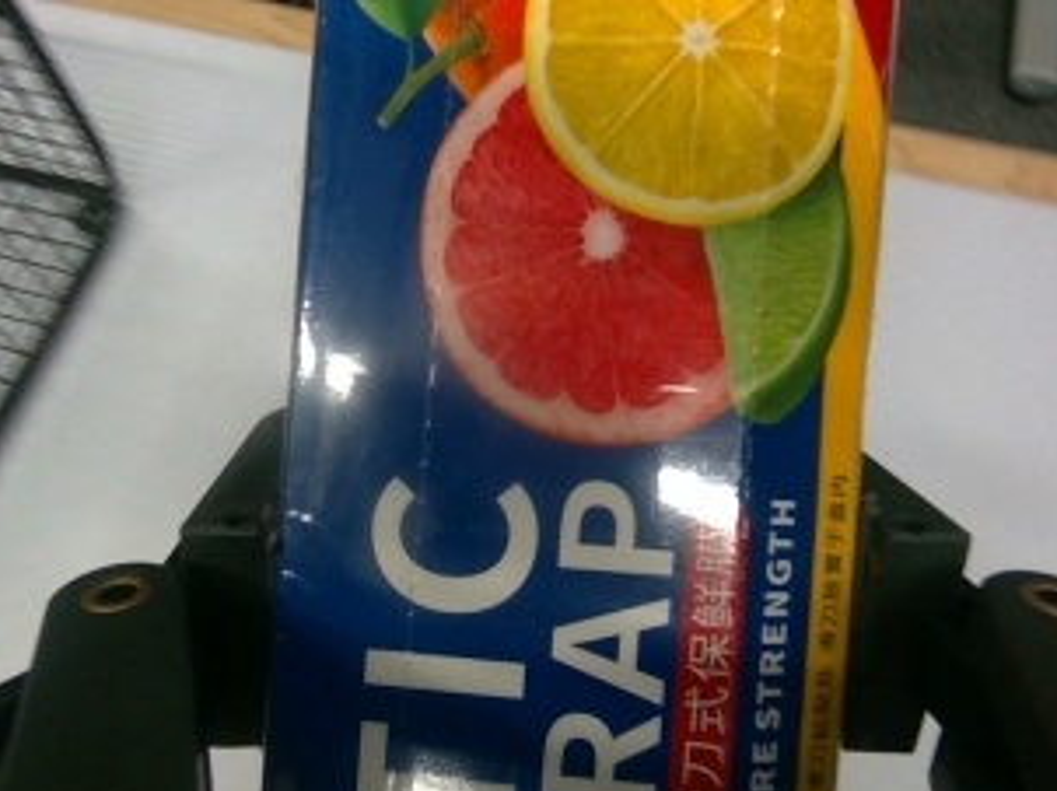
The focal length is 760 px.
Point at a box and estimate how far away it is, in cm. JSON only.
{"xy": [596, 187], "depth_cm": 6.0}
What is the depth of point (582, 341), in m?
0.06
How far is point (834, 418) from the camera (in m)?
0.06
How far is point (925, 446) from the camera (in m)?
0.27
